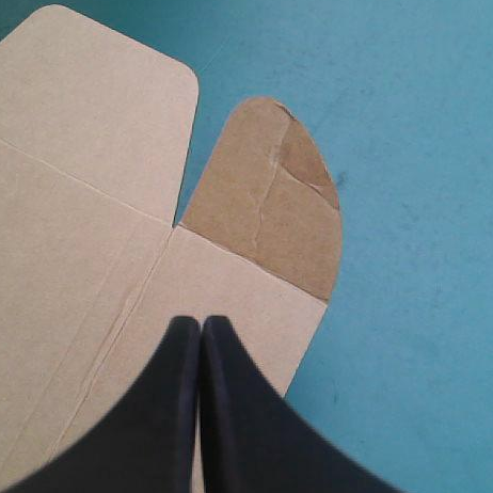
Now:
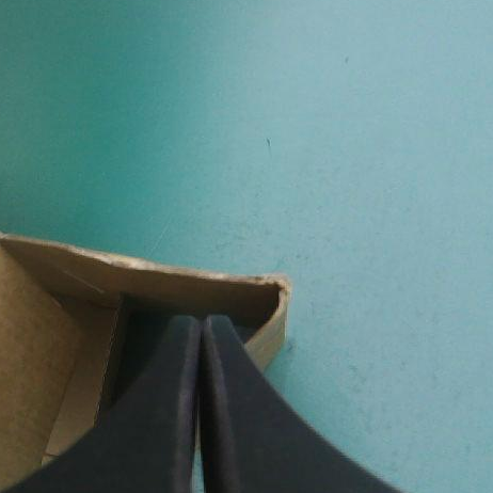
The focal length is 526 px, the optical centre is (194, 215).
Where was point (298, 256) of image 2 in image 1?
[362, 90]
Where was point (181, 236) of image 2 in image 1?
[236, 58]
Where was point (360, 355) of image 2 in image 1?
[415, 195]
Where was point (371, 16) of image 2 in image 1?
out of view
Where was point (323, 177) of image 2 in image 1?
[401, 11]
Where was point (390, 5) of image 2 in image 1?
out of view
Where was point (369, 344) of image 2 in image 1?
[427, 184]
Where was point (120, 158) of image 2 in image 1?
out of view
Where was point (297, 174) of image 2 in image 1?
[372, 4]
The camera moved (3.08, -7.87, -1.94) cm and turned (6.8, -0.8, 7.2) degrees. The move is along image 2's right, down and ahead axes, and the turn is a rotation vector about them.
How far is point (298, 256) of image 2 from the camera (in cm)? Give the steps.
Match in image 1: (362, 90)
Lens distortion: small
Without the rotation = (362, 90) rotated by (-6.8, 0.8, -7.2) degrees = (353, 134)
Shift in y = 134 - 256 = -122 px
Pixels from centre = 134 - 215 = -81 px
Depth = (focal length * move down - pixels from centre * move ahead) / shift = (526 * (-7.87) - (-81) * (-1.94)) / (-122) = (-4139.62 - 157.14) / (-122) = -4296.76 / (-122) = 35.2 cm
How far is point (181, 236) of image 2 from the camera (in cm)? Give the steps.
Match in image 1: (236, 58)
Lens distortion: small
Without the rotation = (236, 58) rotated by (-6.8, 0.8, -7.2) degrees = (226, 119)
Shift in y = 119 - 236 = -117 px
Pixels from centre = 119 - 215 = -96 px
Depth = (focal length * move down - pixels from centre * move ahead) / shift = (526 * (-7.87) - (-96) * (-1.94)) / (-117) = (-4139.62 - 186.24) / (-117) = -4325.86 / (-117) = 37.0 cm
